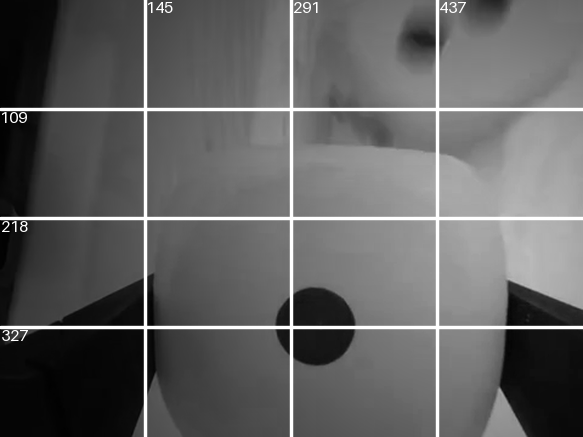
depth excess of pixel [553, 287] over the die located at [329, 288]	5 in.
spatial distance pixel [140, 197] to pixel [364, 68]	6 in.
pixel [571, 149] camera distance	8 in.
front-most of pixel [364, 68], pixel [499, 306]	Pixel [499, 306].
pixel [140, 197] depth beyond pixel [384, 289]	6 in.
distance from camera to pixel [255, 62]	9 in.
